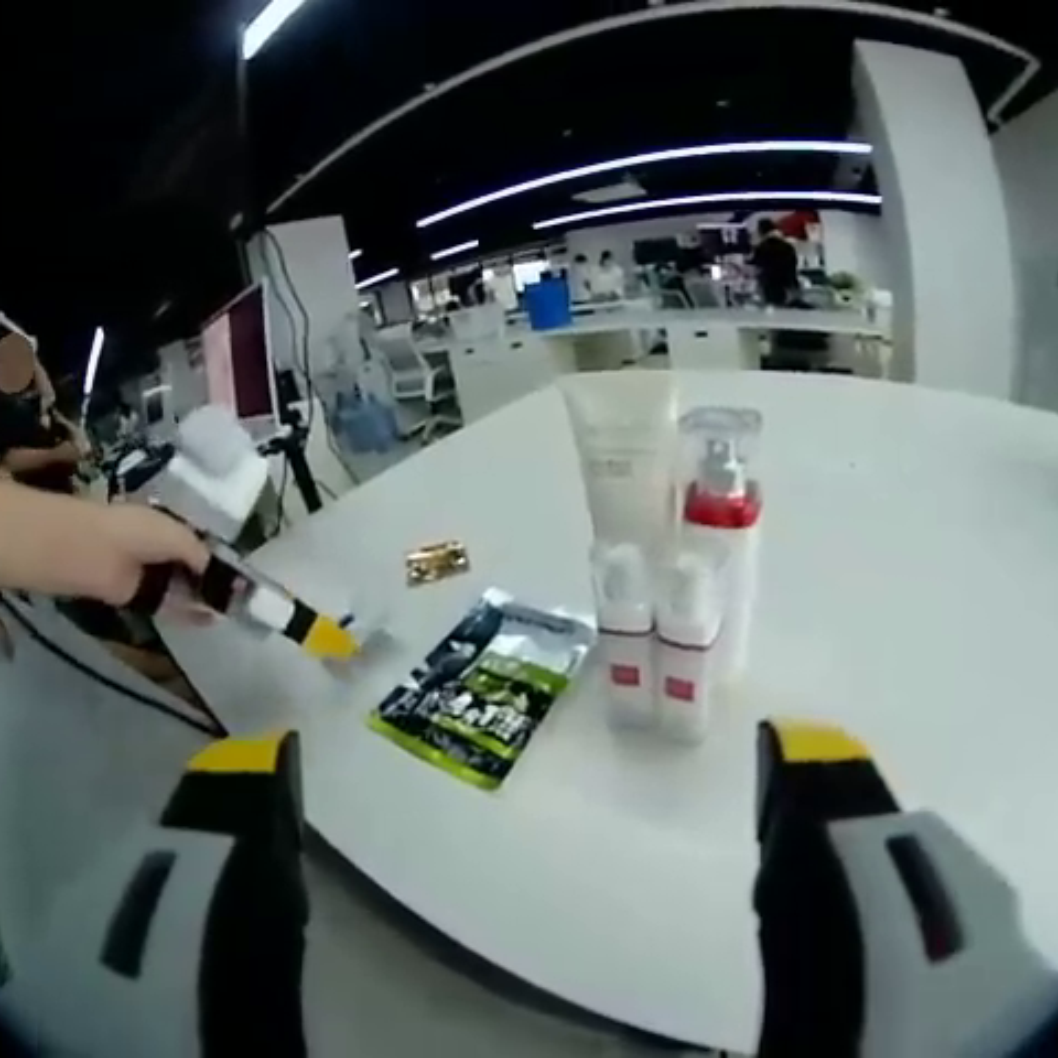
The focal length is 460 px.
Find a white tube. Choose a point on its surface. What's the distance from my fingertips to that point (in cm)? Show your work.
Where the fingertips would meet: at (565, 714), depth ≈ 12.8 cm
White tube: at (622, 408), depth ≈ 21.6 cm
Ahead = object depth - fingertip depth = 21.6 - 12.8 = 8.8 cm
Right of the fingertips ≈ 3.5 cm
Down from the fingertips ≈ -11.2 cm
Total distance = √(ahead² + right² + down²) = √(8.8² + 3.5² + (-11.2)²) = 14.7 cm
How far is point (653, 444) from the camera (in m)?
0.216
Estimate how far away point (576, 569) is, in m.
0.408
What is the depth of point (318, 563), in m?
0.517
